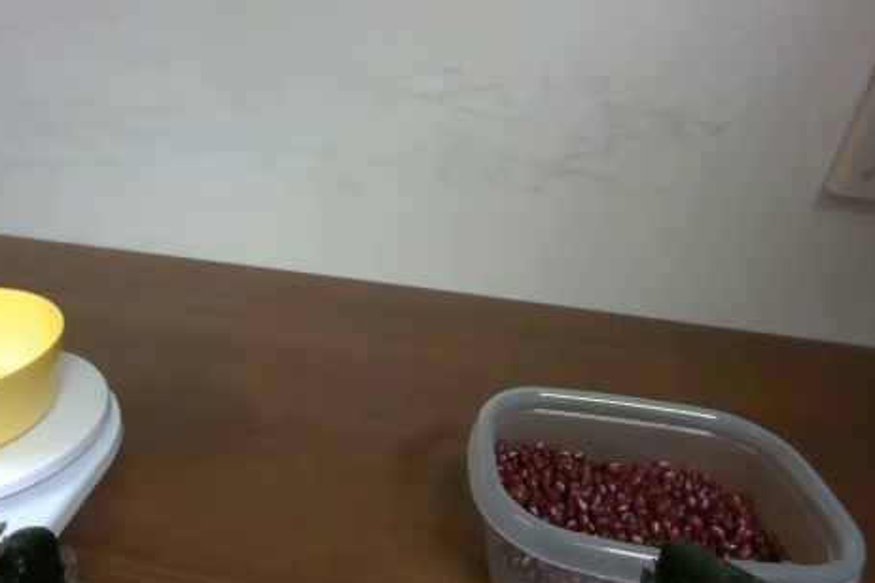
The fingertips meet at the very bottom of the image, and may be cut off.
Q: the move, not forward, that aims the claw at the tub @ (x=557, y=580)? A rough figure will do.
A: 8 cm to the right and 13 cm down to line up with the tub @ (x=557, y=580).
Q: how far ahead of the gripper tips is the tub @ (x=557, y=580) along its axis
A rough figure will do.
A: About 12 cm.
